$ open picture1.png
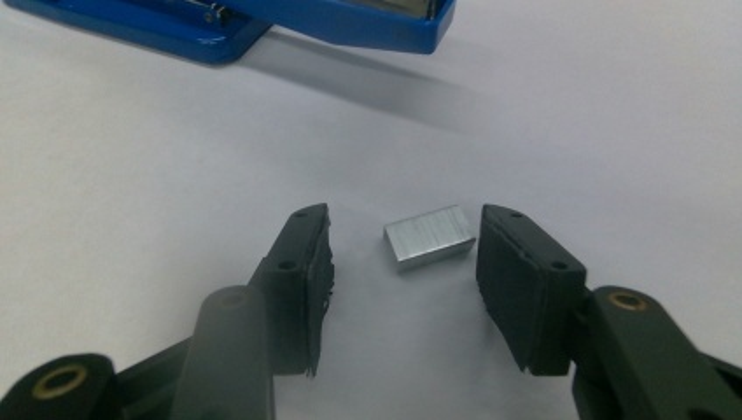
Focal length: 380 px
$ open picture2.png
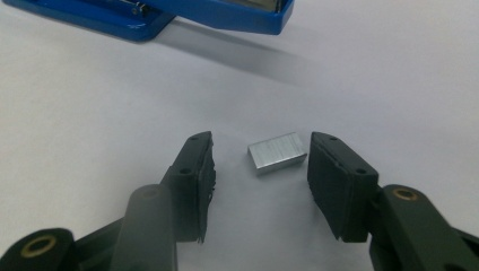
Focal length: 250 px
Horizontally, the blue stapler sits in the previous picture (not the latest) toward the left.
